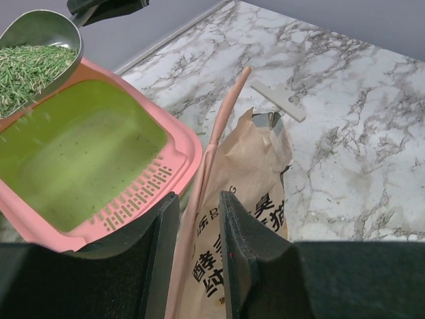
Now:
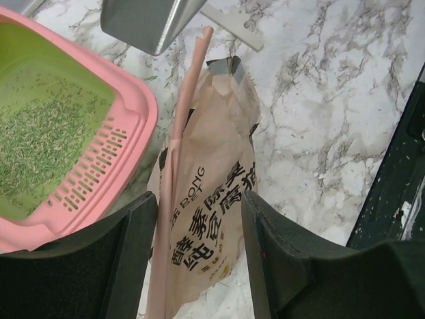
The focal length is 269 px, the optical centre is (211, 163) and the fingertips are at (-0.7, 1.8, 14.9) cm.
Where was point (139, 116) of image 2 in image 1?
[186, 158]
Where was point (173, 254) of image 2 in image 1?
[195, 266]
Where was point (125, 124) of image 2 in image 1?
[172, 163]
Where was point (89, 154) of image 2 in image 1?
[135, 184]
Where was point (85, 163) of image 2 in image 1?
[130, 191]
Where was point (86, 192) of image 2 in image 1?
[126, 216]
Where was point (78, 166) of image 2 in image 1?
[124, 193]
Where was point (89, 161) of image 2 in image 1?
[134, 190]
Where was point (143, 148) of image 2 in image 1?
[185, 186]
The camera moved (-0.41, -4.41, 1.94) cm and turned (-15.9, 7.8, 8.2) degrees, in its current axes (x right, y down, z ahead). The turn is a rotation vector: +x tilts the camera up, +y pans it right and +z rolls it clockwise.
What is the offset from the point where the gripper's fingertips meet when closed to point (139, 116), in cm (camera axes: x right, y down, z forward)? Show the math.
Match in image 1: (186, 158)
Lens distortion: small
Without the rotation = (186, 158) rotated by (15.9, -7.8, -8.2) degrees = (140, 87)
Parallax in y = 87 - 116 = -29 px
Pixels from centre = 87 - 163 = -76 px
Depth = (focal length · move down - pixels from centre · move ahead) / parallax = (269 · (-4.41) - (-76) · 1.94) / (-29) = (-1186.29 - (-147.44)) / (-29) = -1038.85 / (-29) = 35.8 cm
Right of the camera = (x - centre x) · depth / focal length = (139 - 211) · 35.8 / 269 = -9.6 cm
Down from the camera = (y - centre y) · depth / focal length = (116 - 163) · 35.8 / 269 = -6.3 cm
From the fingertips = (right, down, depth) - fingertips = (-9.6, -6.3, 35.8) - (-0.7, 1.8, 14.9) = (-8.9, -8.1, 20.9) cm
Between the fingers? no
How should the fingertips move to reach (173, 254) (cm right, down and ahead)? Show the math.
Match in image 1: (195, 266)
Lens distortion: small
Without the rotation = (195, 266) rotated by (15.9, -7.8, -8.2) degrees = (169, 191)
Parallax in y = 191 - 254 = -63 px
Pixels from centre = 191 - 163 = 28 px
Depth = (focal length · move down - pixels from centre · move ahead) / parallax = (269 · (-4.41) - 28 · 1.94) / (-63) = (-1186.29 - 54.32) / (-63) = -1240.61 / (-63) = 19.7 cm
Right of the camera = (x - centre x) · depth / focal length = (173 - 211) · 19.7 / 269 = -2.8 cm
Down from the camera = (y - centre y) · depth / focal length = (254 - 163) · 19.7 / 269 = 6.7 cm
From the fingertips = (right, down, depth) - fingertips = (-2.8, 6.7, 19.7) - (-0.7, 1.8, 14.9) = (-2.1, 4.9, 4.8) cm
Between the fingers? no
